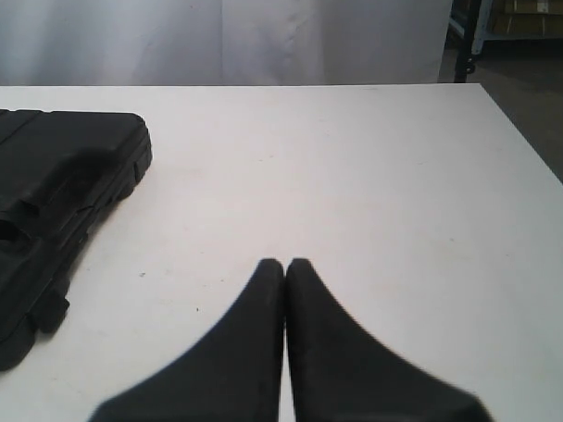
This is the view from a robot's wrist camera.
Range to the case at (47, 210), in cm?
37.2 cm
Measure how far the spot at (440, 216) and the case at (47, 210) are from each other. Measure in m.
0.338 m
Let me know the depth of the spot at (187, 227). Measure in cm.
41.1 cm
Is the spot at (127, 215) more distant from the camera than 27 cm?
yep
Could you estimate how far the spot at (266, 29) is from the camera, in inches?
29.6 in
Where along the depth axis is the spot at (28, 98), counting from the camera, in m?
0.630 m
